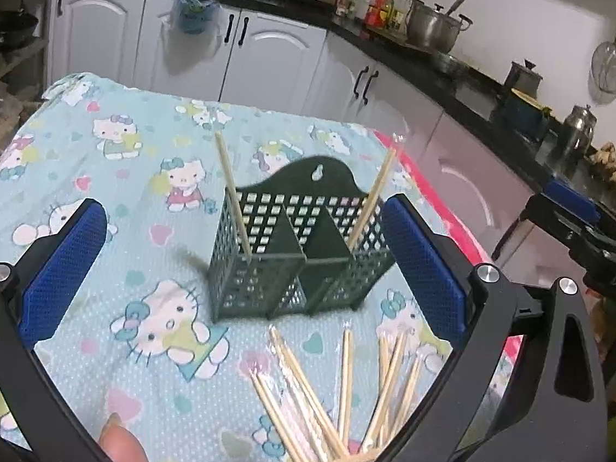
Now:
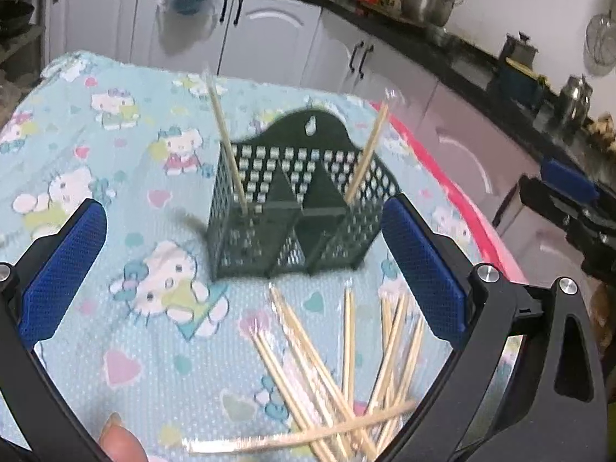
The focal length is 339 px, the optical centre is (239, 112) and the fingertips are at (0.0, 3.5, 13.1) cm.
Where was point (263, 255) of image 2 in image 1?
[265, 299]
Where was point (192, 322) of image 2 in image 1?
[192, 363]
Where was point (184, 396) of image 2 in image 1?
[184, 434]
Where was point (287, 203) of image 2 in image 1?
[291, 254]
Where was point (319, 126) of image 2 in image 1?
[326, 173]
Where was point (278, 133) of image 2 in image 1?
[284, 179]
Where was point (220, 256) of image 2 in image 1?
[222, 299]
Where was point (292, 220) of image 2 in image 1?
[295, 269]
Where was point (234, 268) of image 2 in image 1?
[236, 310]
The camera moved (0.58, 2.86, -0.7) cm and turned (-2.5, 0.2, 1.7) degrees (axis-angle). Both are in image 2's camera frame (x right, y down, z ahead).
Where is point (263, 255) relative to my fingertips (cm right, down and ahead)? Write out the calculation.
Same point in image 1: (265, 299)
Lens distortion: too large to triangulate
Estimated depth ≈ 30.2 cm
Right of the camera ≈ 2.3 cm
Down from the camera ≈ 13.7 cm
From the fingertips = (right, down, depth) − fingertips = (2.3, 13.7, 30.2) − (0.0, 3.5, 13.1) = (2.3, 10.2, 17.1) cm
Would the fingertips close on that exact spot? no
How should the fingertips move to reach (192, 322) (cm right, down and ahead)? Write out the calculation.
Same point in image 1: (192, 363)
Lens distortion: too large to triangulate
Estimated depth ≈ 25.5 cm
Right of the camera ≈ -4.2 cm
Down from the camera ≈ 18.6 cm
From the fingertips = (right, down, depth) − fingertips = (-4.2, 18.6, 25.5) − (0.0, 3.5, 13.1) = (-4.2, 15.1, 12.4) cm
Would the fingertips close on that exact spot? no
